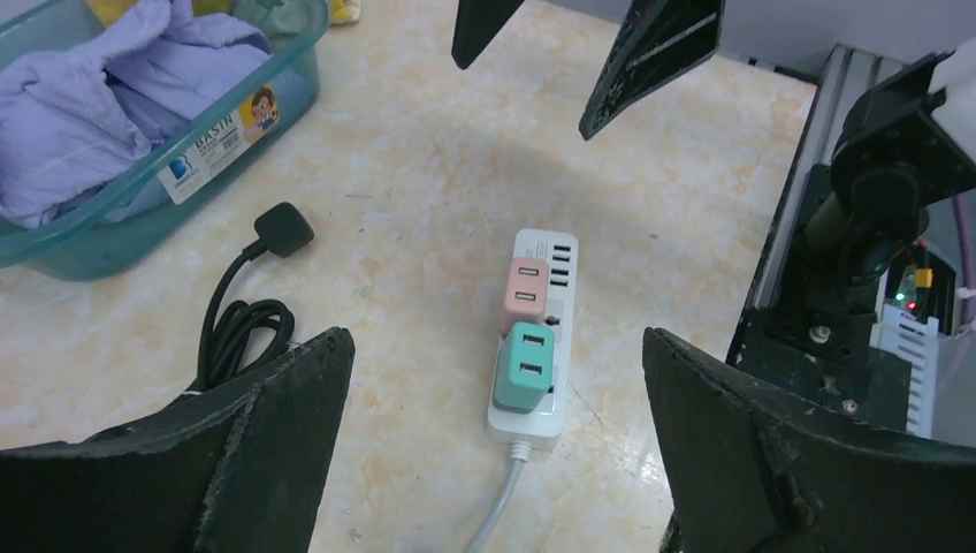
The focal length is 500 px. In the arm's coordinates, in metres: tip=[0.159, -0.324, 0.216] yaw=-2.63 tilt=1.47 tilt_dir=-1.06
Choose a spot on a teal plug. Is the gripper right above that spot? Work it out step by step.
Teal plug: pixel (523, 371)
Where the gripper would land: (500, 485)
Gap right in the image ≈ 0.013 m
Gap up in the image ≈ 0.045 m
Image right, in the arm's axes = (cos(yaw), sin(yaw)) = (cos(-2.63), sin(-2.63)) = (-0.872, -0.490)
Image up, in the arm's axes = (-sin(yaw), cos(yaw)) = (0.490, -0.872)
Move = gap right · image right + gap up · image up = 0.013 · (-0.872, -0.490) + 0.045 · (0.490, -0.872) = (0.011, -0.046) m
Goal = tip + move = (0.159, -0.324) + (0.011, -0.046) = (0.170, -0.370) m
Length of the move = √(0.011² + (-0.046)²) = 0.047 m
Lined up (within 0.02 m)? 0.047 ≥ 0.02, so no
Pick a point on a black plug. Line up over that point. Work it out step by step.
Black plug: pixel (282, 229)
Where the gripper would land: (500, 485)
Gap right in the image ≈ -0.168 m
Gap up in the image ≈ 0.175 m
Image right, in the arm's axes = (cos(yaw), sin(yaw)) = (cos(-2.63), sin(-2.63)) = (-0.872, -0.490)
Image up, in the arm's axes = (-sin(yaw), cos(yaw)) = (0.490, -0.872)
Move = gap right · image right + gap up · image up = -0.168 · (-0.872, -0.490) + 0.175 · (0.490, -0.872) = (0.232, -0.070) m
Goal = tip + move = (0.159, -0.324) + (0.232, -0.070) = (0.391, -0.394) m
Length of the move = √(0.232² + (-0.070)²) = 0.242 m
Lined up already (within 0.02 m)? 0.242 ≥ 0.02, so no
